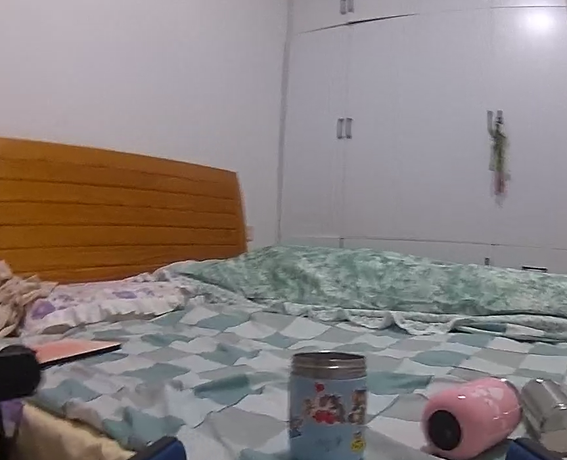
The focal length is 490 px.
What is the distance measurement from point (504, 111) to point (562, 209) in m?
0.59

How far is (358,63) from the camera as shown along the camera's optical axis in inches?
109.40

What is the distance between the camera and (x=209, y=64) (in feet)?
8.18

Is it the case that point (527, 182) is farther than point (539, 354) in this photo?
Yes

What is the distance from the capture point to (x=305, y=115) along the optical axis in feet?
9.71

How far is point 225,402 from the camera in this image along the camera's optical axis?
64.3cm

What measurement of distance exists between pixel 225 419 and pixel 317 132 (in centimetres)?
248.4

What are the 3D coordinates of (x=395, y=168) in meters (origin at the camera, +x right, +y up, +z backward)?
(0.599, 0.347, -2.618)

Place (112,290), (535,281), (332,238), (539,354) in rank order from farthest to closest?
(332,238) > (112,290) > (535,281) > (539,354)

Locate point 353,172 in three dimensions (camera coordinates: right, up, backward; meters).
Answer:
(0.386, 0.332, -2.760)

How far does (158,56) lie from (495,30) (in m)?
1.72

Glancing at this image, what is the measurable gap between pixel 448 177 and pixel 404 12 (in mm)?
1055

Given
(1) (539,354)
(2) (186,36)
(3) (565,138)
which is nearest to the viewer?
(1) (539,354)

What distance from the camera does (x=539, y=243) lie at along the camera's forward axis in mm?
2163

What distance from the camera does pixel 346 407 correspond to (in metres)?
0.45

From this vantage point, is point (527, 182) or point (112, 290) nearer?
point (112, 290)

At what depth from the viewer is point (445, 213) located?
2444mm

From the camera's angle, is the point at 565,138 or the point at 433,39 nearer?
the point at 565,138

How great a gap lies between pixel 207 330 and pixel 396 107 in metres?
1.89

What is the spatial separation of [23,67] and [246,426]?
167.8cm

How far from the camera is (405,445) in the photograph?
483 mm

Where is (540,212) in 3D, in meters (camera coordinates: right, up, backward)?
(1.241, 0.125, -2.173)

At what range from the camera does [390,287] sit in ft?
4.72
